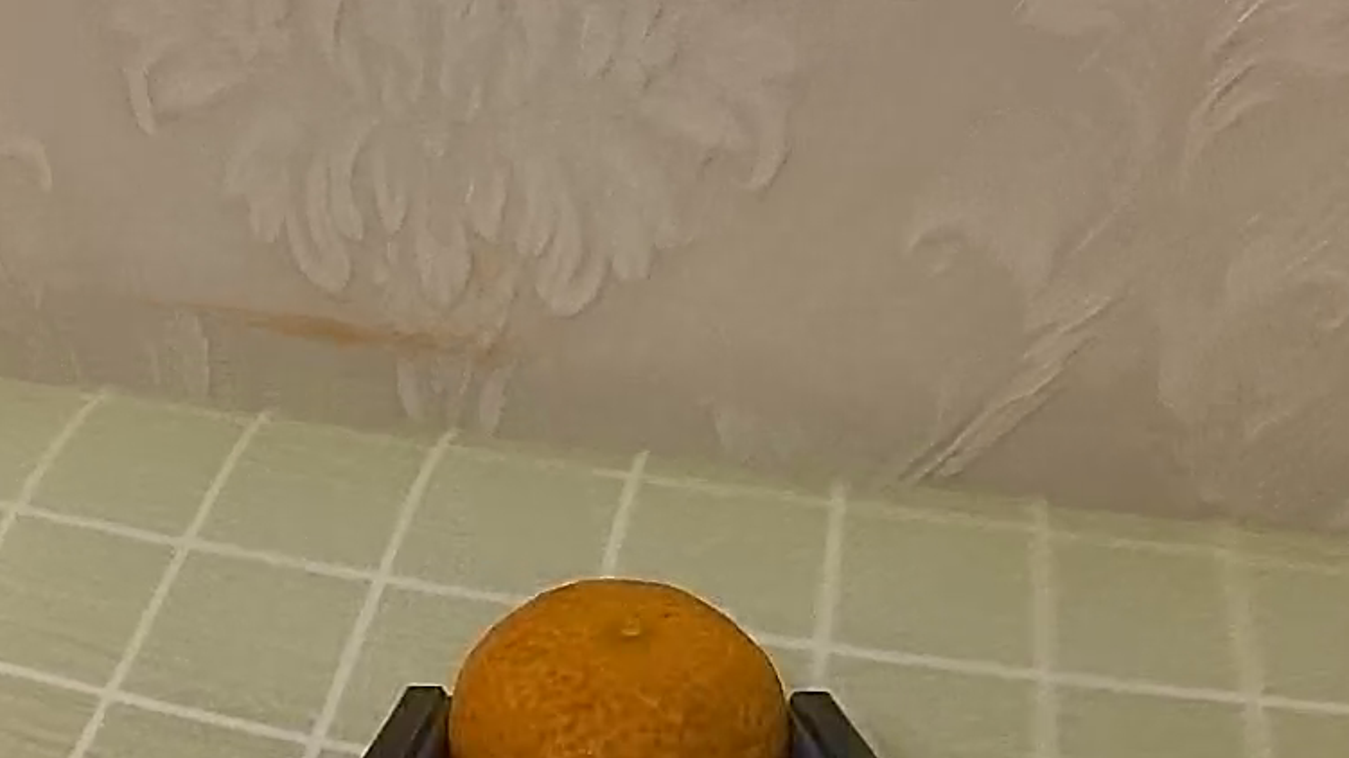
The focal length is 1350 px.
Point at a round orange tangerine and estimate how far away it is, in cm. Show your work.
Pixel: (617, 719)
Endpoints: (449, 748), (785, 748)
Size in pixels = 785 − 449 = 336 px
Physical size ≈ 3.2 cm
Depth = focal length × physical size ÷ size in pixels = 1350 × 3.2 ÷ 336 = 12.9 cm
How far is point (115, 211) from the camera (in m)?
0.268
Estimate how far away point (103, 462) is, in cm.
25.1
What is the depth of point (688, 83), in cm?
22.8
